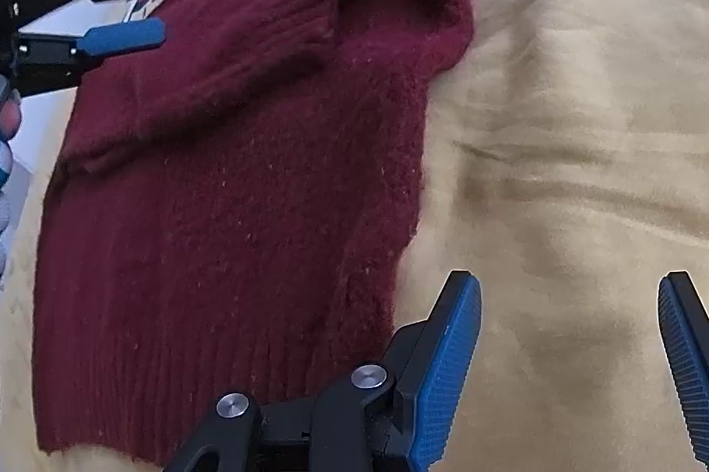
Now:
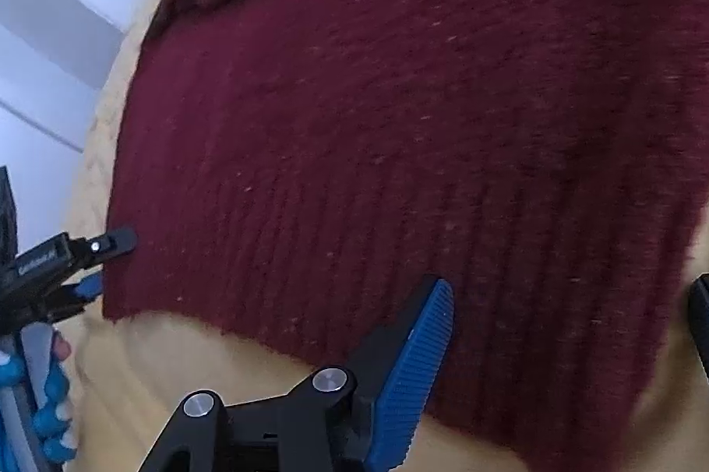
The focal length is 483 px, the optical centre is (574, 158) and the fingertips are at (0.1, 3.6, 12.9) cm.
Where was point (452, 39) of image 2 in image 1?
[248, 236]
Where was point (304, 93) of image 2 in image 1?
[165, 271]
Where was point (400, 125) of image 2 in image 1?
[221, 302]
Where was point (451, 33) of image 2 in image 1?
[248, 231]
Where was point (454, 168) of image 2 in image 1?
[253, 336]
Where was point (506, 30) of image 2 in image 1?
[275, 232]
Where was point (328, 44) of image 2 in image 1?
[177, 231]
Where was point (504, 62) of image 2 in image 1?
[273, 258]
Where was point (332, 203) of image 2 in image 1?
[187, 359]
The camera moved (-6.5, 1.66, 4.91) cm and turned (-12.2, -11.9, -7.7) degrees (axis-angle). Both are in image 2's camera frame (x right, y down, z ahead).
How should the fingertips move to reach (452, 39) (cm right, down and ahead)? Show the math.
Match in image 1: (248, 236)
Lens distortion: too large to triangulate
Depth ≈ 15.4 cm
Right of the camera ≈ -4.1 cm
Down from the camera ≈ -4.0 cm
Offset = (right, down, depth) - fingertips = (-4.1, -4.0, 15.4) - (0.1, 3.6, 12.9) = (-4.2, -7.6, 2.5) cm
Between the fingers? no
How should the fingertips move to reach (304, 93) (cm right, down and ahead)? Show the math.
Match in image 1: (165, 271)
Lens distortion: too large to triangulate
Depth ≈ 17.7 cm
Right of the camera ≈ -11.2 cm
Down from the camera ≈ -2.7 cm
Offset = (right, down, depth) - fingertips = (-11.2, -2.7, 17.7) - (0.1, 3.6, 12.9) = (-11.3, -6.3, 4.8) cm
Between the fingers? no
